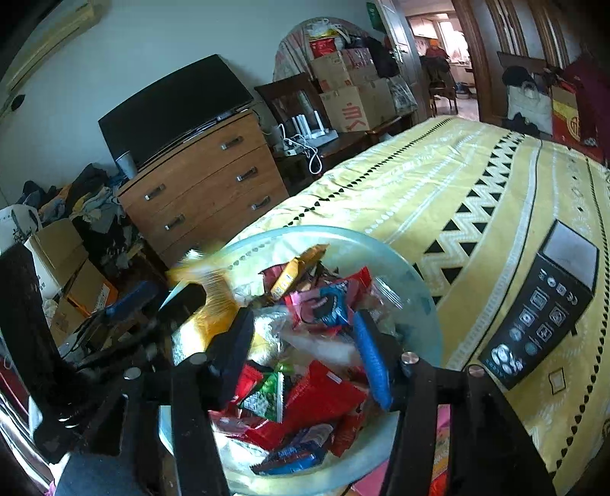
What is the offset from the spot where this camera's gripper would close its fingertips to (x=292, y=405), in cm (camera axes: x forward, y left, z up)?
(4.8, 1.1, -9.8)

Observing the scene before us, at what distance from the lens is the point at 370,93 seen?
1.22 m

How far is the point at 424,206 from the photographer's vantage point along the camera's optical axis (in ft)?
1.51

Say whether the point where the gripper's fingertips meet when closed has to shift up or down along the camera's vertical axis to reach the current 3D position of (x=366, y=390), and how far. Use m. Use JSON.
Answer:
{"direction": "down", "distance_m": 0.088}

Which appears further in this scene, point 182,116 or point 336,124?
point 336,124

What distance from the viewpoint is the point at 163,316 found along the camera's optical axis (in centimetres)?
11.2

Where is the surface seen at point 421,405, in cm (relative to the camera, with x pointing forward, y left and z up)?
(5.3, -3.5, -4.5)

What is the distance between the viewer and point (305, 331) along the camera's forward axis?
0.23 metres

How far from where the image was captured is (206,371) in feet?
0.24

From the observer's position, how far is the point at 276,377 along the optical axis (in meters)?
0.19

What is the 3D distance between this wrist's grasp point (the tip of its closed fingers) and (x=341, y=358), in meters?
0.10

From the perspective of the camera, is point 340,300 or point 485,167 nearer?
point 340,300

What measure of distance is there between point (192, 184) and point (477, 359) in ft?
3.77

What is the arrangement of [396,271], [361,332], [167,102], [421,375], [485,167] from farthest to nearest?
[167,102]
[485,167]
[396,271]
[361,332]
[421,375]

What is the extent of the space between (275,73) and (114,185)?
4.126 ft

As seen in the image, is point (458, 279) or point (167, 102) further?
point (167, 102)

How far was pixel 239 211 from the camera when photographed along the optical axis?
114.6 cm

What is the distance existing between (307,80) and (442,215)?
4.932 feet

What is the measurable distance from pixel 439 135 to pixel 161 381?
999 millimetres

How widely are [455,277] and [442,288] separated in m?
0.03

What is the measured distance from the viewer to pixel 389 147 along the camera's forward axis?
0.73 m

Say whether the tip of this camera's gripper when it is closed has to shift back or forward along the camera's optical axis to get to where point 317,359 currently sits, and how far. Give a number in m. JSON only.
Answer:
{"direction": "forward", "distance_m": 0.076}

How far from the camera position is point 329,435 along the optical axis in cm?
15.1

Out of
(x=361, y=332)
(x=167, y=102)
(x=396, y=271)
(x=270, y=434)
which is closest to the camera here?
(x=361, y=332)

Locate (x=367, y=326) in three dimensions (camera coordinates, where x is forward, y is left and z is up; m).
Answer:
(0.101, -0.029, -0.033)

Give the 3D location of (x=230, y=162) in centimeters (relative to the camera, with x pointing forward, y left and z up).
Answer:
(102.0, 35.6, 44.0)

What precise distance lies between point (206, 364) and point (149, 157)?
1245 mm
